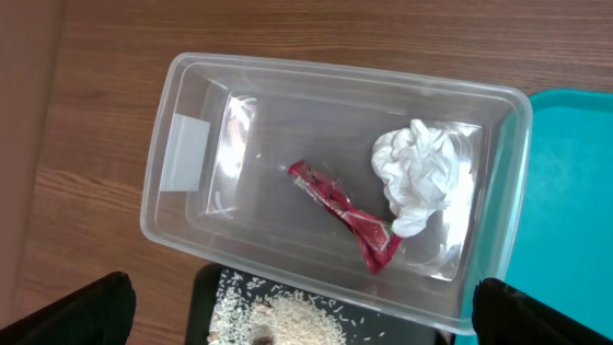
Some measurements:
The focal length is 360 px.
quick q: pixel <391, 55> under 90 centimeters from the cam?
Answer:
Yes
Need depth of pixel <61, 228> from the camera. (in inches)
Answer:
Approximately 20.4 inches
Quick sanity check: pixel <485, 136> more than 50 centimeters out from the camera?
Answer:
No
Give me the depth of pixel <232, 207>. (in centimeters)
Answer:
Approximately 43.1 centimeters
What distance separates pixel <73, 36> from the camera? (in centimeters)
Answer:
Approximately 52.8 centimeters
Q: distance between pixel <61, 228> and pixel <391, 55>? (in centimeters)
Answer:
Approximately 51.7 centimeters
